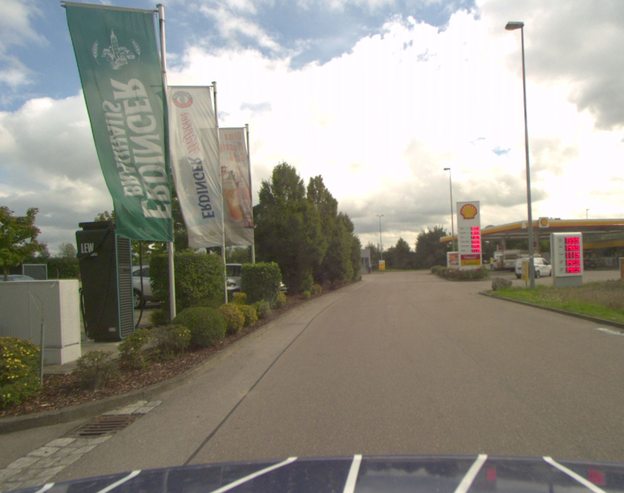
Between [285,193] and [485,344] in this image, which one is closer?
[485,344]

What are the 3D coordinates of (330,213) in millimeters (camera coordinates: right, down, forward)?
(1304, -2017, 22962)

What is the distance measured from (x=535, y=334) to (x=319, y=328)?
5.29 m

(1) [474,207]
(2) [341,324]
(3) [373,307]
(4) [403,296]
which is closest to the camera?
(2) [341,324]

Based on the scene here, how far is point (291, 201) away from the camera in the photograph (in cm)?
1774

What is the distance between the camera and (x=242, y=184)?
44.5 feet

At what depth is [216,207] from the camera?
10.6 meters

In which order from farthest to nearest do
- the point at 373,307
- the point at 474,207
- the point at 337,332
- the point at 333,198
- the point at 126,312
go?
1. the point at 474,207
2. the point at 333,198
3. the point at 373,307
4. the point at 337,332
5. the point at 126,312

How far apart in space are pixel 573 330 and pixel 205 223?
31.5 feet

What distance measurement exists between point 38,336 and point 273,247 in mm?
10204

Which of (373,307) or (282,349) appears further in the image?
(373,307)

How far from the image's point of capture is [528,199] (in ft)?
50.9

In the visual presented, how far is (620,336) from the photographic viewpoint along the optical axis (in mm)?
6912

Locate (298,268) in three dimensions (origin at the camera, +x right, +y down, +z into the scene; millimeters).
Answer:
(-511, 975, 16509)

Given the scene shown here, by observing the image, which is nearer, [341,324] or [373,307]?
[341,324]

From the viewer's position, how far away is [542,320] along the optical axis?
9.32 m

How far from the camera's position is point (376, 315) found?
38.5 ft

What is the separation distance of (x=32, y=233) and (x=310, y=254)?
15.7 metres

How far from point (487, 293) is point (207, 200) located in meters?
12.8

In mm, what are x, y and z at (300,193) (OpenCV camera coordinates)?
(-389, -2318, 16829)

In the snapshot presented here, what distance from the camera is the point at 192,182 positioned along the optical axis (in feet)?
34.1

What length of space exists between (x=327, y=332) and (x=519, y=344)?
14.6ft

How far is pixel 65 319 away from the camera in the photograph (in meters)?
6.17
